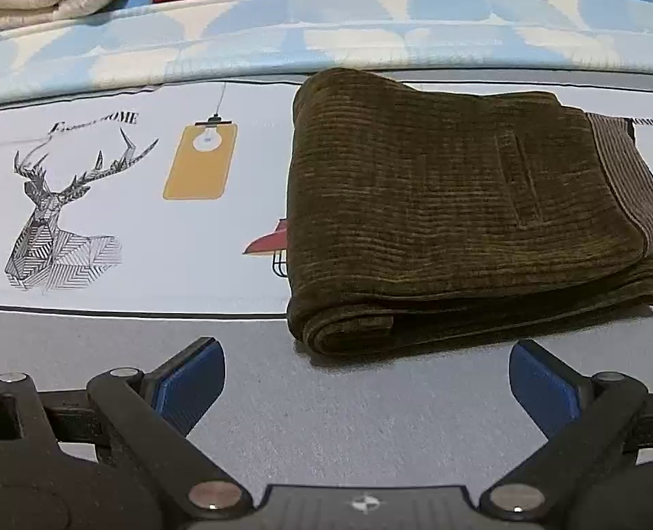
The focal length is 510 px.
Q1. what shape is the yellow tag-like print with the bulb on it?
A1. It's roughly a rectangle with rounded corners, tilted slightly.

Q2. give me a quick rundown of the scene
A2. A folded brown ribbed garment lies on a grey and white printed surface, right of centre. The white band has a line-drawn deer and lamp-like prints, and there's blue and cream patterned fabric along the back. Two black gripper fingers with blue pads are open in the foreground.

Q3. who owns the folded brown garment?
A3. can't tell from the photo

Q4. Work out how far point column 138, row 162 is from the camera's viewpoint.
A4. ~50.9cm

